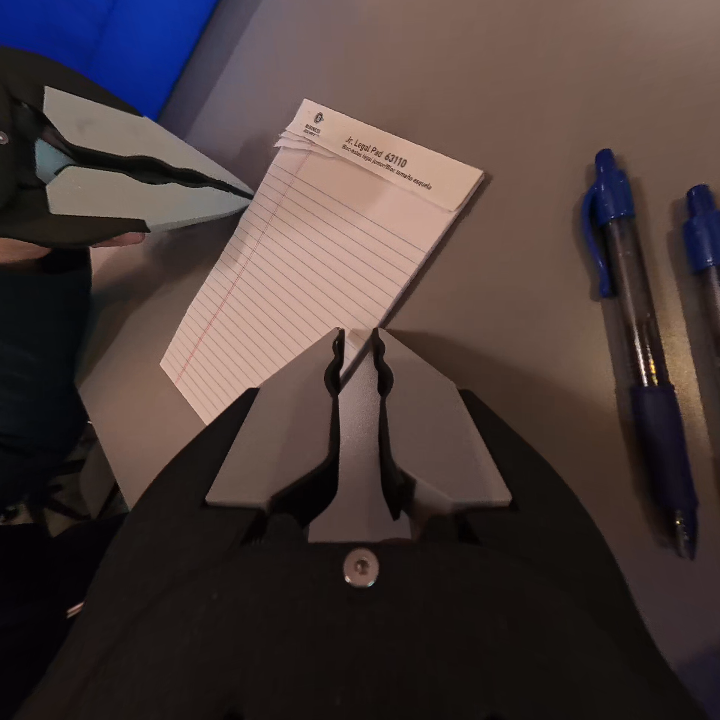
| the spot at pixel (273, 266) distance to camera | 7.5 inches |
| the spot at pixel (716, 243) distance to camera | 3.8 inches |
| the spot at pixel (710, 21) distance to camera | 4.3 inches |
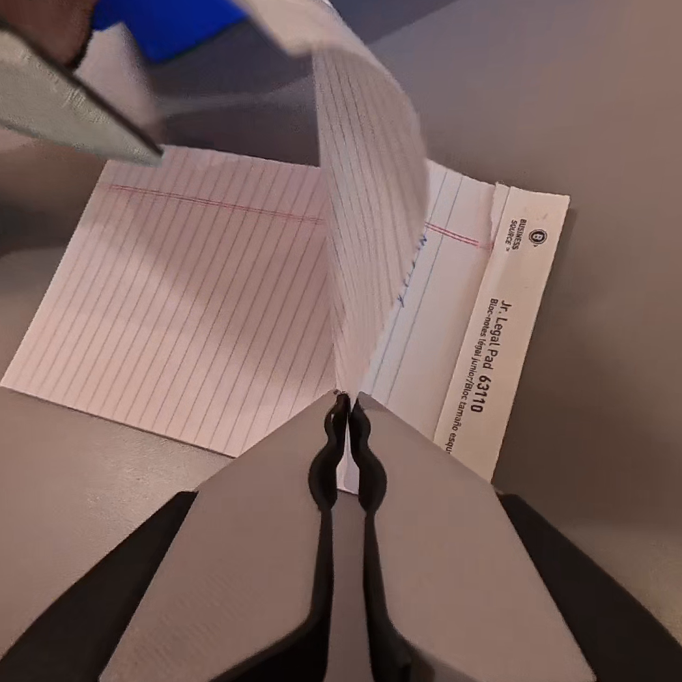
| the spot at pixel (375, 333) distance to camera | 6.0 inches |
| the spot at pixel (303, 624) distance to camera | 2.6 inches |
| the spot at pixel (676, 508) distance to camera | 5.9 inches |
